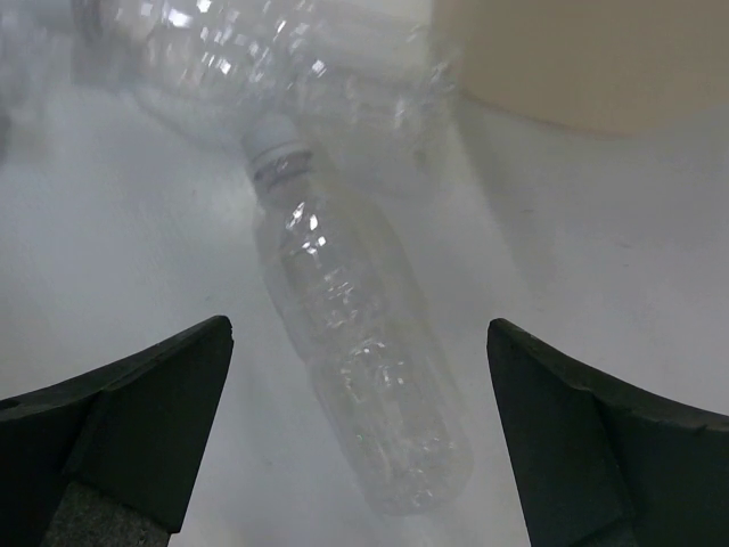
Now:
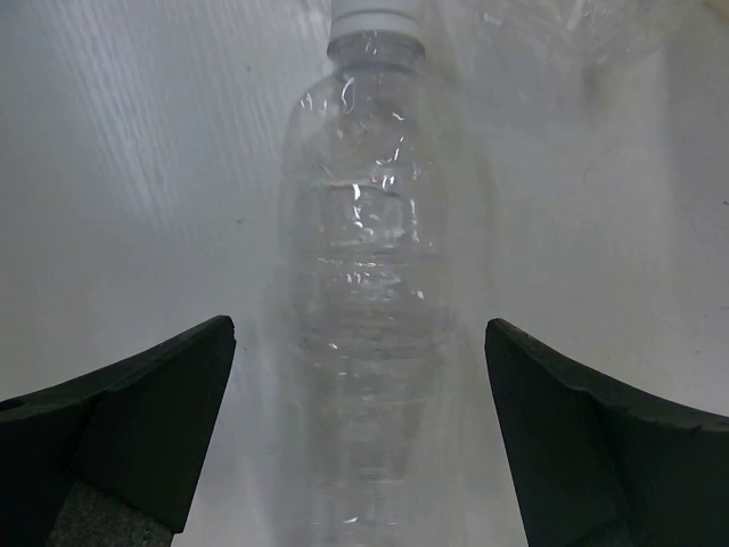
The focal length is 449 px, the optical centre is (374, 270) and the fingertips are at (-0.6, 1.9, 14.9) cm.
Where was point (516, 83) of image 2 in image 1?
[375, 168]
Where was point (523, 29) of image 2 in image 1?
[369, 134]
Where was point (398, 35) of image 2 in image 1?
[293, 152]
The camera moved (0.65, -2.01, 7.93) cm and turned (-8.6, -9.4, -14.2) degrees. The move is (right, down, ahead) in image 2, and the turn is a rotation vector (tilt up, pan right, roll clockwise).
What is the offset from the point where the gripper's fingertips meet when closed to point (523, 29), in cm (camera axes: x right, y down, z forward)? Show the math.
Same point in image 1: (369, 134)
Lens distortion: small, but the shift is too small to rely on once the turn is undone
Depth by eye ≈ 17.9 cm
Right of the camera = (x - centre x) × depth / focal length = (523 - 374) × 17.9 / 449 = 5.9 cm
Down from the camera = (y - centre y) × depth / focal length = (29 - 270) × 17.9 / 449 = -9.6 cm
Offset = (right, down, depth) - fingertips = (5.9, -9.6, 17.9) - (-0.6, 1.9, 14.9) = (6.5, -11.5, 3.0) cm
Would closing now pinch that exact spot? no
